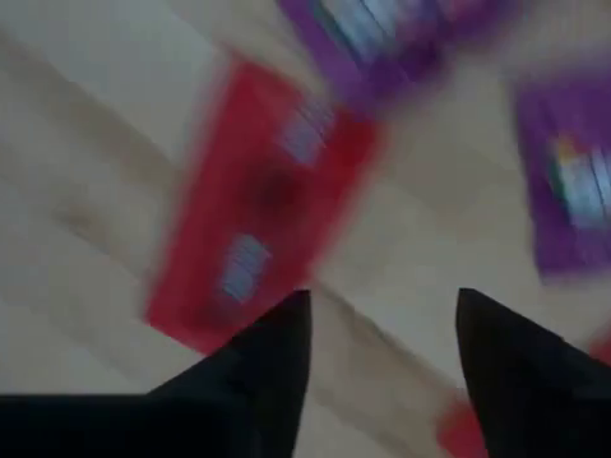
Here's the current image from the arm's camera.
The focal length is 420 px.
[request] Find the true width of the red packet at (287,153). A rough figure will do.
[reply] about 55 millimetres
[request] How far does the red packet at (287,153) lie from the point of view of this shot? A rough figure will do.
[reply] about 147 millimetres
